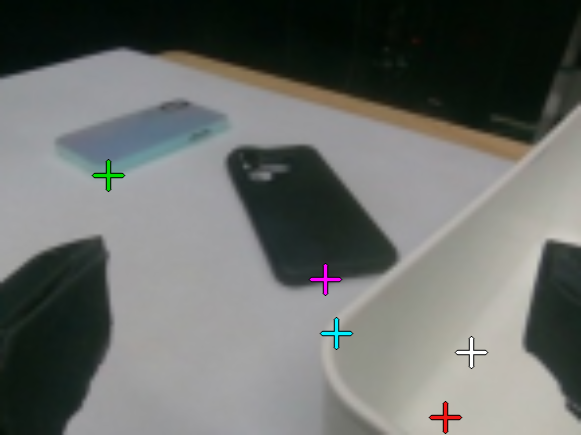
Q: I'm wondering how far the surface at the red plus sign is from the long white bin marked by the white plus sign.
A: Approximately 4 centimetres.
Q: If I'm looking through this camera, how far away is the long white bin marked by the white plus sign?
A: 24 centimetres, roughly.
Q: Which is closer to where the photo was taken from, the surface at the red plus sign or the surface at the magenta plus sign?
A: It looks like the surface at the red plus sign is nearer.
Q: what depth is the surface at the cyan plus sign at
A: It's roughly 12 centimetres from the lens.
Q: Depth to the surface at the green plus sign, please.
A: It's about 38 centimetres away.
